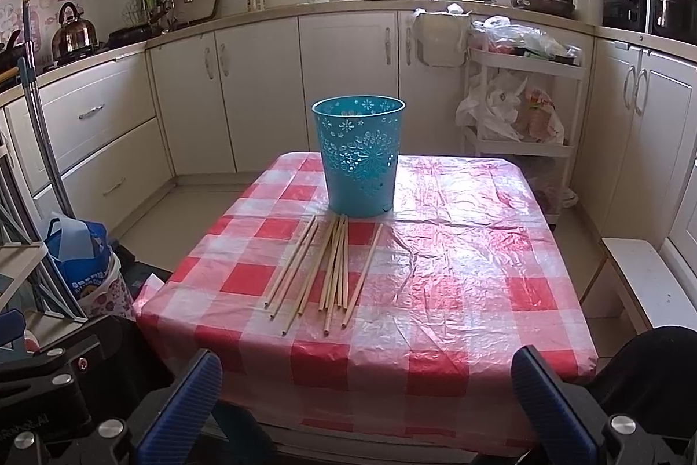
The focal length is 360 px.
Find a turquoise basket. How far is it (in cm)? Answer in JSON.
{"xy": [356, 127], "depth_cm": 43.0}
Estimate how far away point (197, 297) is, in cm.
37.9
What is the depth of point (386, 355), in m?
0.318
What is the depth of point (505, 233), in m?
0.474
